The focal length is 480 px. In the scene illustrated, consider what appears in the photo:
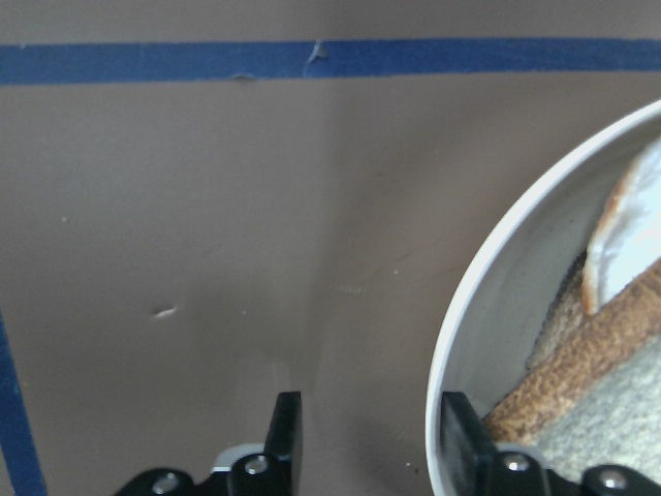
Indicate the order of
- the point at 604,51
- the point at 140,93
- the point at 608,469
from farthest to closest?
the point at 604,51 → the point at 140,93 → the point at 608,469

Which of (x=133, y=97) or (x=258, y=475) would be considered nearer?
(x=258, y=475)

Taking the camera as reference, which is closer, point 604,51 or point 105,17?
point 105,17

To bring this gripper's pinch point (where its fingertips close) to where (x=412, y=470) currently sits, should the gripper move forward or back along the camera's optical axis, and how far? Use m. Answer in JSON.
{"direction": "forward", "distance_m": 0.027}

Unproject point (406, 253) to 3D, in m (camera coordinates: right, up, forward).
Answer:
(0.024, -0.001, 0.159)

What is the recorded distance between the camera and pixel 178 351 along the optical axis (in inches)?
6.07

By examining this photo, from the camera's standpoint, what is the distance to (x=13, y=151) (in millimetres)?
129

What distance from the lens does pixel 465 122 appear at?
0.492ft

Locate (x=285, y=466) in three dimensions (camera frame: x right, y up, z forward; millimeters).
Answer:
(-12, -53, 117)

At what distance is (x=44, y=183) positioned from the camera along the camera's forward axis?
13.2cm

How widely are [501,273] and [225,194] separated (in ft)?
0.302

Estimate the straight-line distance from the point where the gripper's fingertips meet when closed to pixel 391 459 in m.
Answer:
0.034

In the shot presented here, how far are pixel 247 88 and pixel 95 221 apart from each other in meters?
0.058

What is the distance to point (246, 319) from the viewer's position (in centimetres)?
15.5

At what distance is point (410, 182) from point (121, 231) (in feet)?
0.291

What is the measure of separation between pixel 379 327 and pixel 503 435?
5.1 cm

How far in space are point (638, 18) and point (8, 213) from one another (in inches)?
7.81

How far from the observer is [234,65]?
13.3cm

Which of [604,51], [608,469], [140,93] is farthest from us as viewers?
[604,51]

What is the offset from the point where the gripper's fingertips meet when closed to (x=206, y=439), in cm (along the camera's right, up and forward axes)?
(-5.6, -0.8, 0.5)

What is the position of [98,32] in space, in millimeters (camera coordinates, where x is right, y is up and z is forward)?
(-61, 57, 124)

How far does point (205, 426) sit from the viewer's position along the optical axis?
0.164 meters

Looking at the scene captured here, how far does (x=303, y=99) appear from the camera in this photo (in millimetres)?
139

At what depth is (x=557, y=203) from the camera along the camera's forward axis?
0.483 feet

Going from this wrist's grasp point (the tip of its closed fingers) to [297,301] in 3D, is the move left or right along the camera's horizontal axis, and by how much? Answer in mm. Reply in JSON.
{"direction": "left", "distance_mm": 24}
